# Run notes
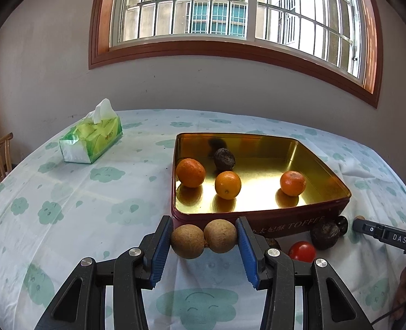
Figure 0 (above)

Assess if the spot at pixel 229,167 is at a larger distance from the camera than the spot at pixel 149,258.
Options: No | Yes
Yes
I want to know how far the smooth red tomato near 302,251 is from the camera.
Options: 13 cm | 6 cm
13 cm
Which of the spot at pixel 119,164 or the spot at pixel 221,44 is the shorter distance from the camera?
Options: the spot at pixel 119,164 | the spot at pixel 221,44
the spot at pixel 119,164
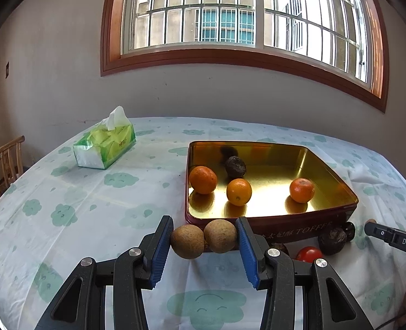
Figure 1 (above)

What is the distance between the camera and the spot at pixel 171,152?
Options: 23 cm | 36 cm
36 cm
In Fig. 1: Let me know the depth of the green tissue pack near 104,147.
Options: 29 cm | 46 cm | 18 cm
29 cm
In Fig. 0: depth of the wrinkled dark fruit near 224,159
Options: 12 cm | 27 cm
27 cm
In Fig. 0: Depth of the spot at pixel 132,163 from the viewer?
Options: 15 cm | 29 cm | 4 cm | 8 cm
29 cm
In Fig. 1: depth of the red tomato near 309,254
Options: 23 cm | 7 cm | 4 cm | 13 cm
13 cm
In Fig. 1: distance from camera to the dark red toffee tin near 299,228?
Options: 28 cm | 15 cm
15 cm
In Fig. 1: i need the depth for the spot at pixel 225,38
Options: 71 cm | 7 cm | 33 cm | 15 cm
71 cm
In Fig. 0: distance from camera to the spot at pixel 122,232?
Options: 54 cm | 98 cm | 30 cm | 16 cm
16 cm
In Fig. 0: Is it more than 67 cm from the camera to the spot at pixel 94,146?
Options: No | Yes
No
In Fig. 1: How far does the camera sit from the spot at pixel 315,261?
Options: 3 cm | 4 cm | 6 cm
6 cm
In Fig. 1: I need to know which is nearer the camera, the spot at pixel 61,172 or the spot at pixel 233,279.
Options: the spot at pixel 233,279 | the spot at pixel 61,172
the spot at pixel 233,279
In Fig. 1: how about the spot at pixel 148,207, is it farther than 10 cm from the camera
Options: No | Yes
Yes
